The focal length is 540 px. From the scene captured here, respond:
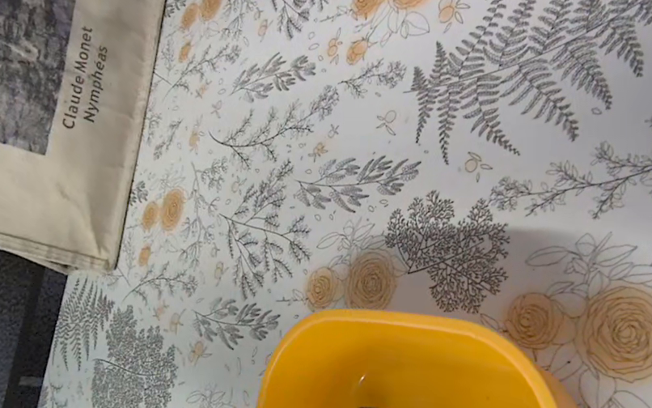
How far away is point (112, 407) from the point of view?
1.662ft

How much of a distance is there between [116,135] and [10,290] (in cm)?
25.4

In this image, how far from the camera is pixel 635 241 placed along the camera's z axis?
246 mm

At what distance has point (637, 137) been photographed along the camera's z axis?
0.258m

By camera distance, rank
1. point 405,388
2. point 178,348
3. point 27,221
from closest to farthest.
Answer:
point 405,388, point 178,348, point 27,221

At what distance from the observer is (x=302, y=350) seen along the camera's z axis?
11.38 inches

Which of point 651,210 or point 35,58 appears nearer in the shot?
point 651,210

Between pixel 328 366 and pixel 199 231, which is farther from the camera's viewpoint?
pixel 199 231

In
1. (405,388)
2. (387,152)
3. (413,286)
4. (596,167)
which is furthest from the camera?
(387,152)

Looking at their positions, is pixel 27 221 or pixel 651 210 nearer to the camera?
pixel 651 210

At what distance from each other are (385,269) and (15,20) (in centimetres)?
46.2

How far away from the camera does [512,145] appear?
300 millimetres

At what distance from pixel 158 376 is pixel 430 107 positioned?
1.036 ft

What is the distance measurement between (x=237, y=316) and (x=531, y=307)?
22.9cm

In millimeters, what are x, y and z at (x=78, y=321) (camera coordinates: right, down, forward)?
(-275, 124, 594)

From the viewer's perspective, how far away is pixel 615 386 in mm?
233

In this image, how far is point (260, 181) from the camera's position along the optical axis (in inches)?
17.32

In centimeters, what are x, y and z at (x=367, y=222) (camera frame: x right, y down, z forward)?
(2.7, 1.2, 35.4)

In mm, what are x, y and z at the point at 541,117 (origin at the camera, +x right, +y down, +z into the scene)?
(114, -41, 293)

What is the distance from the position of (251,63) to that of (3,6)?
0.883 ft

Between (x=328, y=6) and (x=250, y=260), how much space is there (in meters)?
0.194

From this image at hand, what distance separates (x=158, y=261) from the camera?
0.516 meters

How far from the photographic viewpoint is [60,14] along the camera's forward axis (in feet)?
1.922
